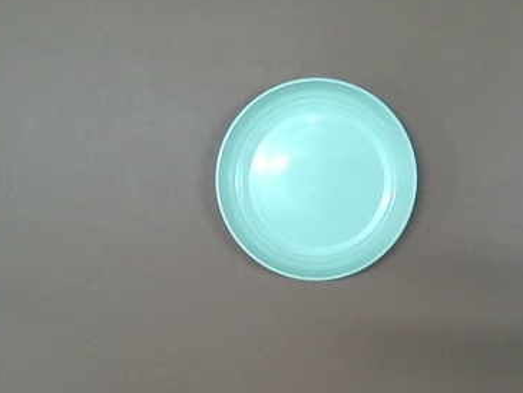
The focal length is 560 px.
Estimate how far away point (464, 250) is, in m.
0.58
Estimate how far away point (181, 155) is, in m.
0.58
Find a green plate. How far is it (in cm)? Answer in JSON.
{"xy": [314, 175], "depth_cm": 57.0}
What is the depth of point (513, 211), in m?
0.57
